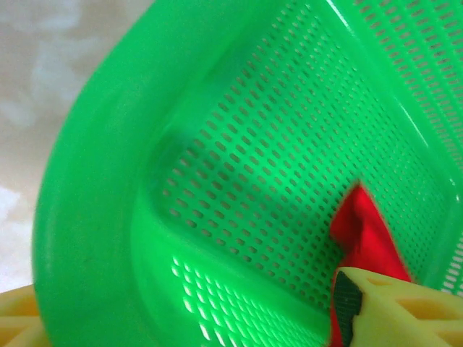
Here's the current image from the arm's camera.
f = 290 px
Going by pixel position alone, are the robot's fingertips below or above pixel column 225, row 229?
The robot's fingertips appear below pixel column 225, row 229 in the image.

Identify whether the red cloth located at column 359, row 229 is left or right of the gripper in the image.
I'm going with right.

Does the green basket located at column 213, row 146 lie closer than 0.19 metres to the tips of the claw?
Yes

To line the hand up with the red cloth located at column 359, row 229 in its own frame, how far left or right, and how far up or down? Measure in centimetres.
Shift 9.4 centimetres to the right and 5.3 centimetres down.

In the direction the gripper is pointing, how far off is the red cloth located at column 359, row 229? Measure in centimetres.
9.8 centimetres.

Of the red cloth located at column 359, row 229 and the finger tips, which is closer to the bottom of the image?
The finger tips are nearer the bottom of the image than the red cloth located at column 359, row 229.

